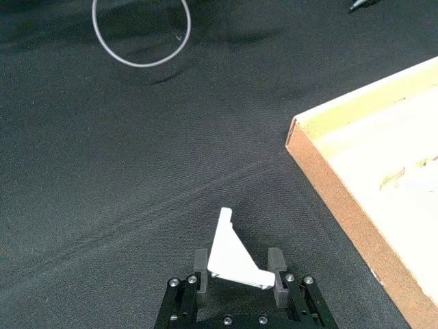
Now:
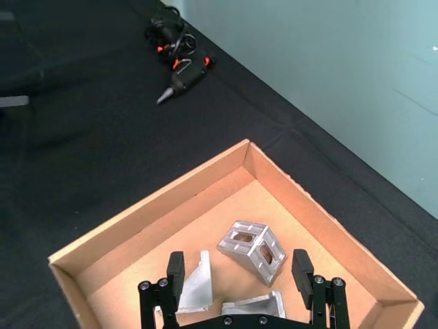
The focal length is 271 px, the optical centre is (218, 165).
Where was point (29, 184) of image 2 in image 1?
[236, 69]
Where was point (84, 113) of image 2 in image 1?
[275, 14]
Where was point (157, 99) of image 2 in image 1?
[347, 6]
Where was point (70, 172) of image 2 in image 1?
[271, 63]
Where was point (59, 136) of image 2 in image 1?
[255, 32]
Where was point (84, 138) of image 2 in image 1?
[279, 36]
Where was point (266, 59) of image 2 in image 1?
out of view
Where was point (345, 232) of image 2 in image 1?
out of view
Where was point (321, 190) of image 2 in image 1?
out of view
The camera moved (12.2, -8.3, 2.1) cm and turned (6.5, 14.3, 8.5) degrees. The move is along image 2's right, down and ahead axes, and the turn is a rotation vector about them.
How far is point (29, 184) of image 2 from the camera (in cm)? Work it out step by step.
In image 1: (236, 69)
Lens distortion: small
With the camera's turn undone = (236, 69) rotated by (-6.5, -14.3, -8.5) degrees = (156, 104)
Parallax in x = 156 − 29 = 127 px
Pixels from centre = 156 − 218 = -62 px
Depth = (focal length × move right − pixels from centre × move ahead) ÷ parallax = (271 × 12.2 − (-62) × 2.1) ÷ 127 = (3306.2 − (-130.2)) ÷ 127 = 3436.4 ÷ 127 = 27.1 cm
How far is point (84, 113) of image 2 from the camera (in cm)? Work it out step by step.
In image 1: (275, 14)
Lens distortion: small
With the camera's turn undone = (275, 14) rotated by (-6.5, -14.3, -8.5) degrees = (186, 52)
Parallax in x = 186 − 84 = 102 px
Pixels from centre = 186 − 218 = -32 px
Depth = (focal length × move right − pixels from centre × move ahead) ÷ parallax = (271 × 12.2 − (-32) × 2.1) ÷ 102 = (3306.2 − (-67.2)) ÷ 102 = 3373.4 ÷ 102 = 33.1 cm
